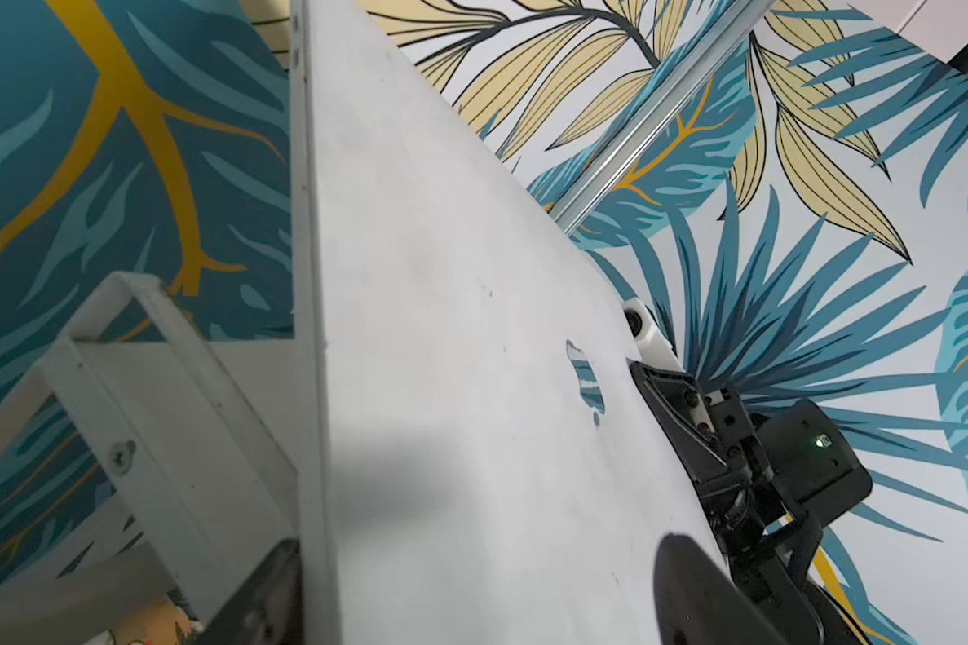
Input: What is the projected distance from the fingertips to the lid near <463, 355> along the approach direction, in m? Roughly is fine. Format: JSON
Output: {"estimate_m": 0.06}
